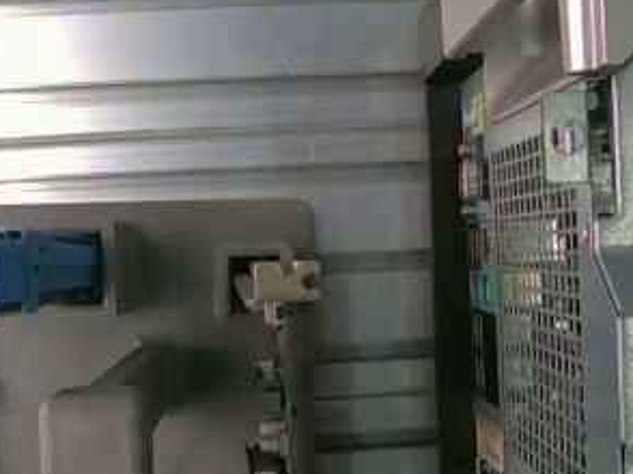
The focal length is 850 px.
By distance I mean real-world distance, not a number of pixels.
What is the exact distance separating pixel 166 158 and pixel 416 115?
111 mm

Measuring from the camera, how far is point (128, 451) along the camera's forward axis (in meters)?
0.227

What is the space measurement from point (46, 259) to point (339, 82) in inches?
6.71

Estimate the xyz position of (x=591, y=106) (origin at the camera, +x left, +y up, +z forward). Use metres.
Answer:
(-0.073, 0.034, 0.228)

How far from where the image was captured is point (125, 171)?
372mm

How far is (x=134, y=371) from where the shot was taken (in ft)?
0.910

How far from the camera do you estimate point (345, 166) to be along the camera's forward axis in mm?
377

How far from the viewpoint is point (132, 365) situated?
28.9 cm

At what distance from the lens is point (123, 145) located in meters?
0.372

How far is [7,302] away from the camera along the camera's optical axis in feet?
0.703

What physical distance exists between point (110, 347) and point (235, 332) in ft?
0.179

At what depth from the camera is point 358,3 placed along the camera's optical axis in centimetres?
37.5

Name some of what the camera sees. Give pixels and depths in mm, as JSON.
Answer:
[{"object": "gpu", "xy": [270, 438], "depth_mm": 301}, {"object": "tray", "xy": [177, 233], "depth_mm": 368}]

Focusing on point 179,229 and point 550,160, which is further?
point 179,229

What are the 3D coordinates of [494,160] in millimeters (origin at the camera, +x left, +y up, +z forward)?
(-66, 28, 318)

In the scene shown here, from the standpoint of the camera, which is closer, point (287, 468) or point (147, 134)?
point (287, 468)

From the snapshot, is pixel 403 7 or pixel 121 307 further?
pixel 403 7

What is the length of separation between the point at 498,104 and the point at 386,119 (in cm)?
7.5
